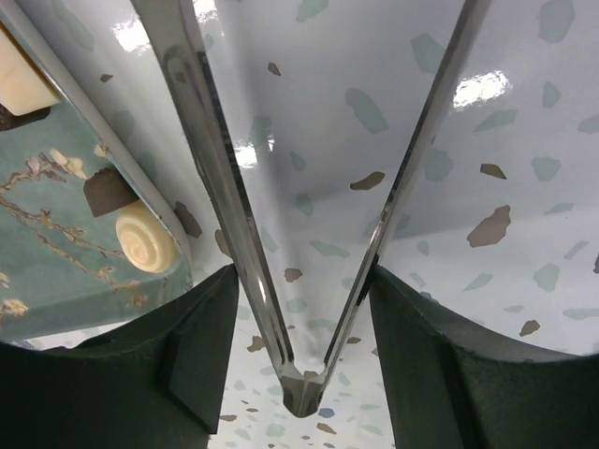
A straight line from the dark chocolate at (105, 191) to the cream chocolate at (145, 237) would be 2.8 cm long.
A straight line from the surface at (55, 123) to the surface at (372, 400) would be 23.6 cm long.
A straight line from the surface at (555, 259) to the surface at (258, 120) would be 13.3 cm long.
A straight line from the surface at (581, 316) to the surface at (510, 27) would be 13.6 cm long.
Between the surface at (372, 400) and the surface at (55, 123), the one that lies farther from the camera is the surface at (372, 400).
Between the cream chocolate at (145, 237) and the surface at (510, 27), the greater distance from the camera belongs to the cream chocolate at (145, 237).
